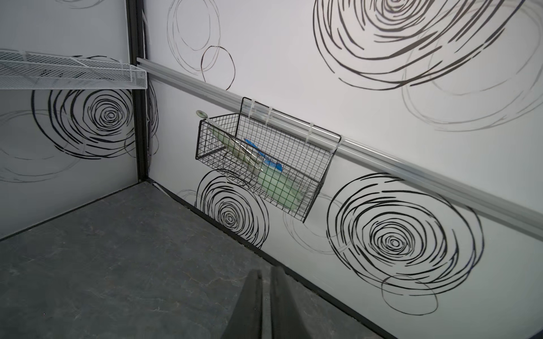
What's the distance from the claw tips to the black basket seen at (304, 160)? -> It measures 399mm.
